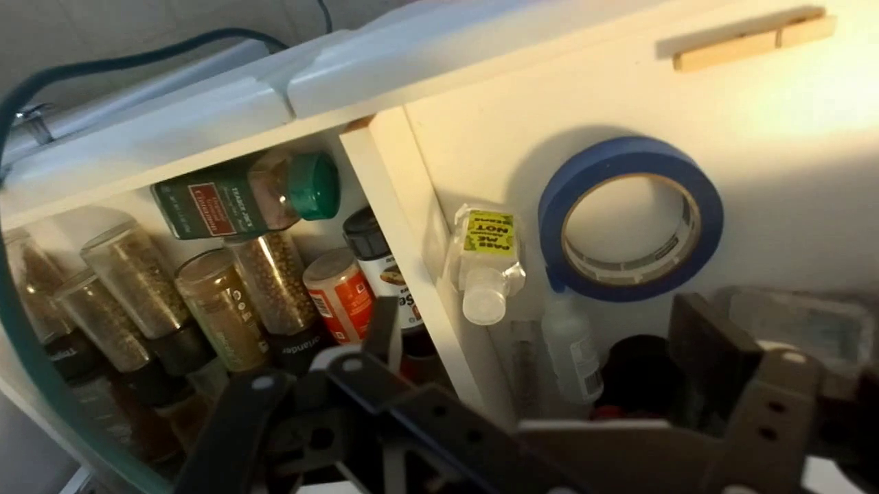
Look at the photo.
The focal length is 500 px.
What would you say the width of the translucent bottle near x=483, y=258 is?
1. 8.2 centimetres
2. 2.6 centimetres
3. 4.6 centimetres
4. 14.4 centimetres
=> 3. 4.6 centimetres
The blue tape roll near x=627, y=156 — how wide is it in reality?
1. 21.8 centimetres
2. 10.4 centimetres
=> 2. 10.4 centimetres
